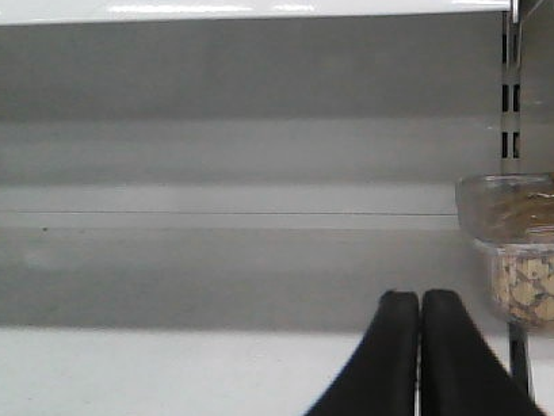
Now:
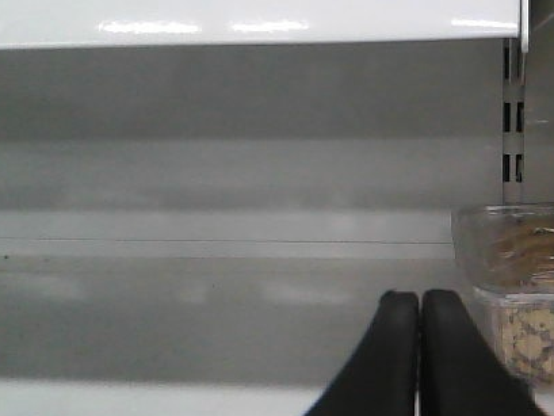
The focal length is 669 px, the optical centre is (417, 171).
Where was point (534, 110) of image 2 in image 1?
[529, 92]
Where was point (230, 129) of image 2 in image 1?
[253, 110]
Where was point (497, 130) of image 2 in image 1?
[496, 110]
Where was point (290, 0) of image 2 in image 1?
out of view
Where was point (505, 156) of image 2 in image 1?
[504, 134]
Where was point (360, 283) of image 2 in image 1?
[372, 250]
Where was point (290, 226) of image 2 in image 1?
[307, 200]
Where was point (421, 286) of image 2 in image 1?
[427, 252]
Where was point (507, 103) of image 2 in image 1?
[505, 85]
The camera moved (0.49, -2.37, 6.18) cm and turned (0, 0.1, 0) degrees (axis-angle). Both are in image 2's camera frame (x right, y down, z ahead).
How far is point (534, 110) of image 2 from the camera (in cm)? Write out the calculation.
Match in image 1: (529, 92)
Lens distortion: small
Corrected for the turn = (529, 92) rotated by (0, -0.1, 0) degrees = (528, 92)
Shift in y = 92 - 110 = -18 px
Pixels from centre = 92 - 171 = -79 px
Depth = (focal length * move down - pixels from centre * move ahead) / shift = (669 * (-2.37) - (-79) * 6.18) / (-18) = (-1585.53 - (-488.22)) / (-18) = -1097.31 / (-18) = 61.0 cm
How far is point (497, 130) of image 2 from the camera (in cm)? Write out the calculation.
Match in image 1: (496, 110)
Lens distortion: small
Corrected for the turn = (496, 110) rotated by (0, -0.1, 0) degrees = (495, 110)
Shift in y = 110 - 130 = -20 px
Pixels from centre = 110 - 171 = -61 px
Depth = (focal length * move down - pixels from centre * move ahead) / shift = (669 * (-2.37) - (-61) * 6.18) / (-20) = (-1585.53 - (-376.98)) / (-20) = -1208.55 / (-20) = 60.4 cm
